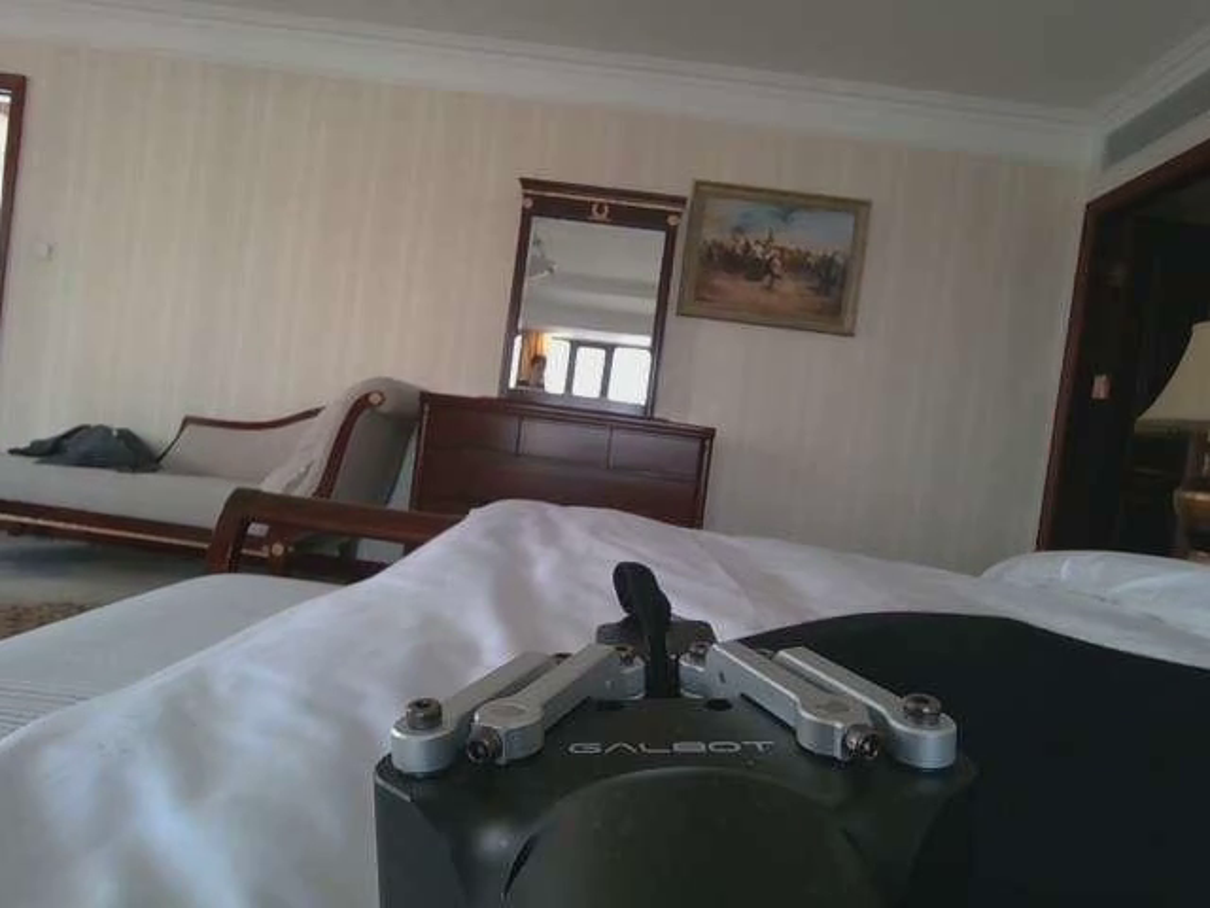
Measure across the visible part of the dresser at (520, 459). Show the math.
Physical span ~ 114.8 cm
Endpoints: (418, 452), (708, 472)
Span in pixels = sqrt((708 - 418)**2 + (472 - 452)**2) = 291 px
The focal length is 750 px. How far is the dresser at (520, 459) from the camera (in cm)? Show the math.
Distance from the camera = focal length * physical span / span in pixels = 750 * 114.8 / 291 = 295.9 cm
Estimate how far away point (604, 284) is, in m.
3.360
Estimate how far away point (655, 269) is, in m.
3.352
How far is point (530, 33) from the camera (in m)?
3.241
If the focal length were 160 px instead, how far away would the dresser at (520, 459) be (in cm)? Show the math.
Distance from the camera = focal length * physical span / span in pixels = 160 * 114.8 / 291 = 63.1 cm
